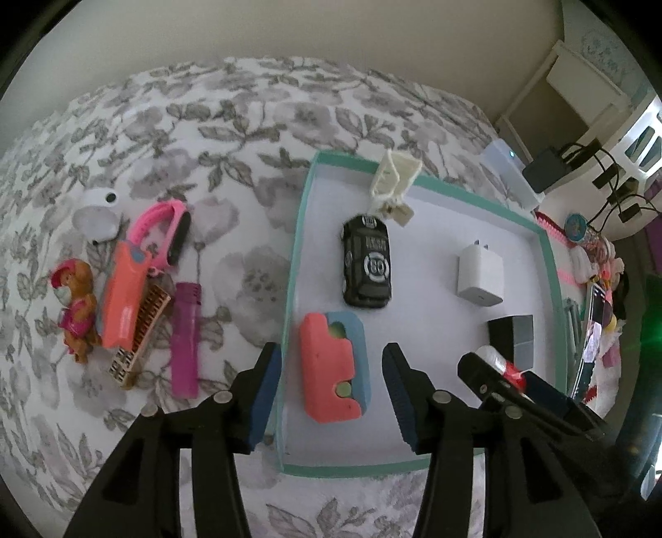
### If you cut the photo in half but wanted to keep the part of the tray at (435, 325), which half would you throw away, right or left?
left

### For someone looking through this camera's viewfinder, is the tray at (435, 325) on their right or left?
right

